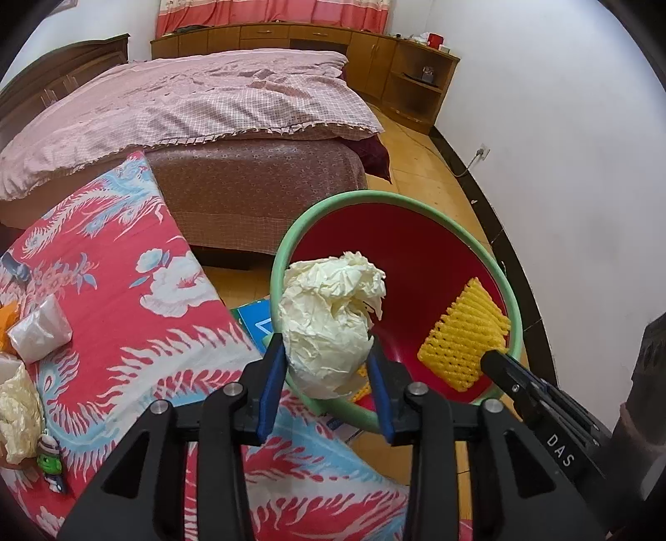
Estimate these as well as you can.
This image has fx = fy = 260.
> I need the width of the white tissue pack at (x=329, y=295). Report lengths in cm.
A grasp on the white tissue pack at (x=329, y=295) requires a jaw opening of about 4 centimetres.
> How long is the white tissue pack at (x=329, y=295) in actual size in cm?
From one end to the other, the white tissue pack at (x=329, y=295) is roughly 7 centimetres.
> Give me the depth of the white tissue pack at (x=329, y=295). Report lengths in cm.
From the viewpoint of this photo, the white tissue pack at (x=329, y=295) is 11 centimetres away.
